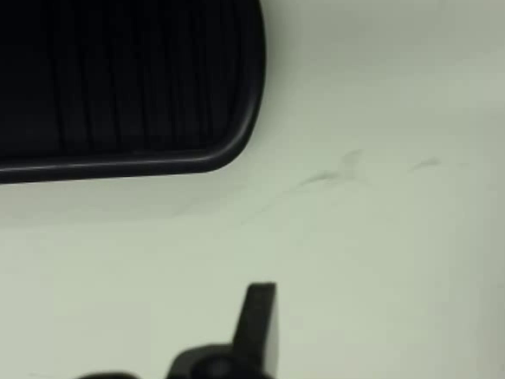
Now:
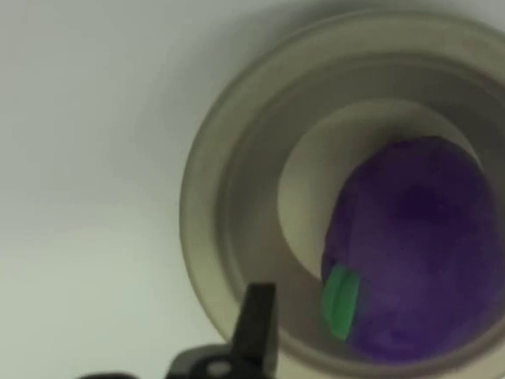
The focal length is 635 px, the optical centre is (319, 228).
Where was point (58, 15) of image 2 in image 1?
out of view
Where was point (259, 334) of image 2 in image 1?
on the gripper
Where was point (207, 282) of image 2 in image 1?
out of view
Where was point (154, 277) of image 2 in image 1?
out of view
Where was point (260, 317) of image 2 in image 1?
on the gripper
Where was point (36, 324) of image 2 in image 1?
out of view
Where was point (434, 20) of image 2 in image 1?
out of view
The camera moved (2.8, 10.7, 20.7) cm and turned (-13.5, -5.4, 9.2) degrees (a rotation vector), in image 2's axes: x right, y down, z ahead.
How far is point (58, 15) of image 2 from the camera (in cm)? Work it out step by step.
In image 1: out of view, so can't triangulate
Depth by eye ≈ 24.5 cm
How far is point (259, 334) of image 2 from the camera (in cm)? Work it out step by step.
In image 1: it moves with the camera, so can't triangulate
Depth by eye ≈ 12.9 cm
